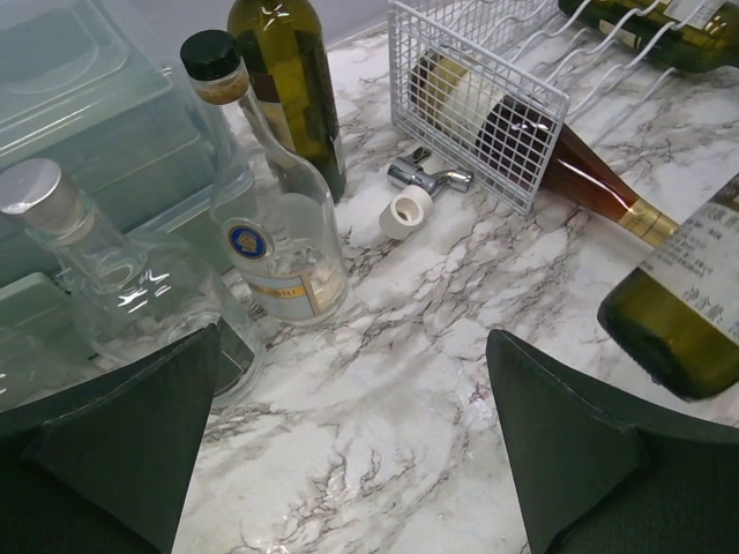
(1) Is it false or true that the black cap @ (x=209, y=54) lies on the side of the silver cap @ (x=39, y=201) opposite the right?
Solution: false
(2) If this image were projected onto a thin translucent screen, which side of the black cap @ (x=209, y=54) would the silver cap @ (x=39, y=201) seem to be on, right or left, to someone standing beside the projector?
Solution: left
(3) If the gripper must move toward the olive-green wine bottle @ (x=278, y=34), should it shift left or right in this view?
Solution: left
(4) When packing items in order from the camera's right side to its left side, would the gripper be packed after the olive-green wine bottle @ (x=278, y=34)?
Solution: no
